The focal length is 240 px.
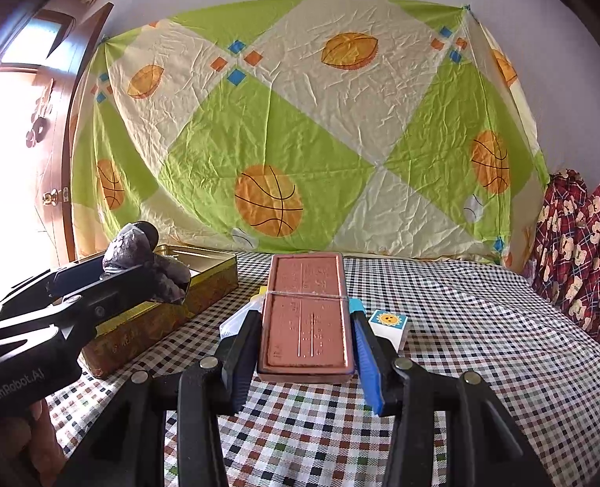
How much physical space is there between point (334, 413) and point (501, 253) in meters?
0.58

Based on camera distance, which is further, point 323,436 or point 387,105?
point 387,105

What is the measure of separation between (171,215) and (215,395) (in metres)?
0.62

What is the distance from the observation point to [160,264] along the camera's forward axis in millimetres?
118

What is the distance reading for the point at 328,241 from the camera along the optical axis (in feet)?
1.74

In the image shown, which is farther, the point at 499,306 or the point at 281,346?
the point at 499,306

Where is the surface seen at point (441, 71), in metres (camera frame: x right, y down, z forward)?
(0.341, -0.429, 0.403)

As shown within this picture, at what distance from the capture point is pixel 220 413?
0.204ft

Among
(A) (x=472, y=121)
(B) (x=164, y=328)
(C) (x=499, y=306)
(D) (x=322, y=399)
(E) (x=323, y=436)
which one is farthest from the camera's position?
(A) (x=472, y=121)

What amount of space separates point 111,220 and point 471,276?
95.3 cm

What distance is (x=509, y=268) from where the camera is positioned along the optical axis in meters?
0.45

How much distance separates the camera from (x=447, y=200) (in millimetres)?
471

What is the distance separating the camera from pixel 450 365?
0.605 feet

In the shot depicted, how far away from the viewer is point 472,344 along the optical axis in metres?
0.21

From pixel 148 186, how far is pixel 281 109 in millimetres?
411

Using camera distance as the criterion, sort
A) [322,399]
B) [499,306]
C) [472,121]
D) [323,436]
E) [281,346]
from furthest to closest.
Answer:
[472,121] → [499,306] → [322,399] → [323,436] → [281,346]

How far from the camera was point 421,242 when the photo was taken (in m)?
0.50

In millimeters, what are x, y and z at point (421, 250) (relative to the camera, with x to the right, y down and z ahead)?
(279, 14, 503)

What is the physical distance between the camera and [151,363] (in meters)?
0.18

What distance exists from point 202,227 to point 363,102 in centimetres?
48.7

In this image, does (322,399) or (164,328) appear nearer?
(322,399)

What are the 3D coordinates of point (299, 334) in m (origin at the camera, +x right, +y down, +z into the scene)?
(0.000, 0.041, 0.104)
